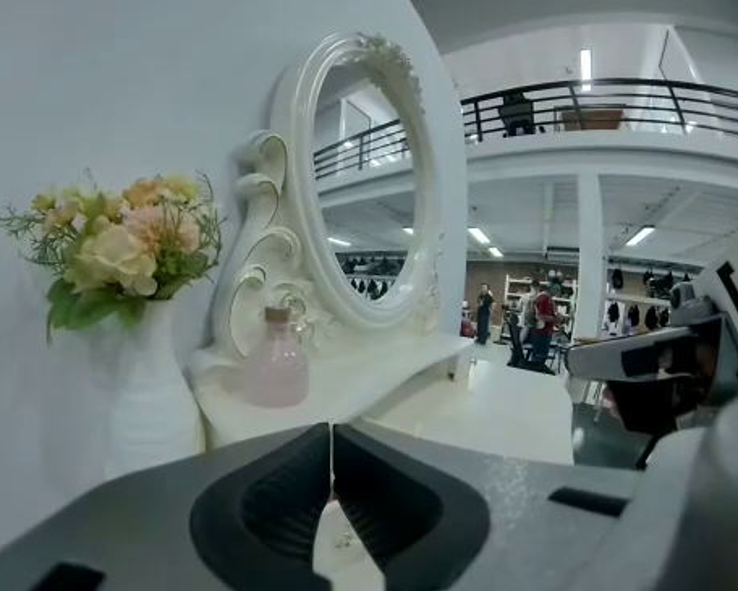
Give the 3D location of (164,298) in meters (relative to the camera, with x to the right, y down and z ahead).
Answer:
(-0.172, 0.001, 0.162)

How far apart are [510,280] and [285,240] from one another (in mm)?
5122

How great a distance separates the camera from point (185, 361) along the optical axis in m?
0.237

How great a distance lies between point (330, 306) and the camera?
0.392 metres

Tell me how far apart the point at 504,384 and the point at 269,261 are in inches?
25.49

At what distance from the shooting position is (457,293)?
1.079 metres

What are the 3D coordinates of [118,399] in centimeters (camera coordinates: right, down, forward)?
(-21.7, 9.3, 13.5)

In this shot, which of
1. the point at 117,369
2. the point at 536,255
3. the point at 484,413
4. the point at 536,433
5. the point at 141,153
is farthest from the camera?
the point at 536,255

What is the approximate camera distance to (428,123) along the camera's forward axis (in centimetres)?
64.0

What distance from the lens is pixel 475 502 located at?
0.045m

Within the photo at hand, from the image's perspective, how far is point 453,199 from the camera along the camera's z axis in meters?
0.968

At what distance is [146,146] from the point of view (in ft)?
0.584

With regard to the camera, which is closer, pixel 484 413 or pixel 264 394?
pixel 264 394

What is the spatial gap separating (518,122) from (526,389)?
3563mm

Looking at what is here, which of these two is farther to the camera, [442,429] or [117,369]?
[442,429]

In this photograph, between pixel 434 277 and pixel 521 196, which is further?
pixel 521 196

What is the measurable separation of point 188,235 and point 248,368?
14.9 cm

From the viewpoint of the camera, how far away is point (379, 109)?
541 millimetres

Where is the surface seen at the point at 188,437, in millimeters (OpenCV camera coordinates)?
(-169, 139, 172)

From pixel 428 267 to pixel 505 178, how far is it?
2.773m

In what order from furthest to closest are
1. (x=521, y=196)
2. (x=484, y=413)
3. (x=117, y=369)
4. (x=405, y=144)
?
(x=521, y=196) → (x=405, y=144) → (x=484, y=413) → (x=117, y=369)

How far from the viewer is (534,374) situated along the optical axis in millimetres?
702

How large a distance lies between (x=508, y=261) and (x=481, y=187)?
2.136 meters
